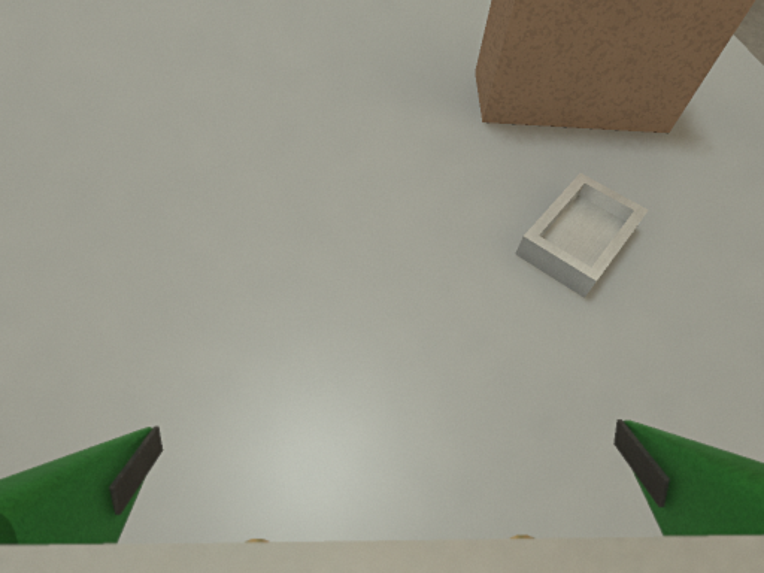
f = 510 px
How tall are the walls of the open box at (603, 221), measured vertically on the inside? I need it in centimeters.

About 1.2 cm

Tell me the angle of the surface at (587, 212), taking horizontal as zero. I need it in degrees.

About 0 deg

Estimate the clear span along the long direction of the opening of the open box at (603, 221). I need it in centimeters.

About 6.3 cm

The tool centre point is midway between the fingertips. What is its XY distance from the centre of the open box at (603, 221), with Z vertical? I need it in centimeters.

About 22.8 cm

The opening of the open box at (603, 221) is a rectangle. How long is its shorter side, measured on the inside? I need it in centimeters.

About 3.7 cm

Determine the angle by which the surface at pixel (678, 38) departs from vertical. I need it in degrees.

About 0 deg

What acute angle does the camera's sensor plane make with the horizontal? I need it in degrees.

About 34 deg

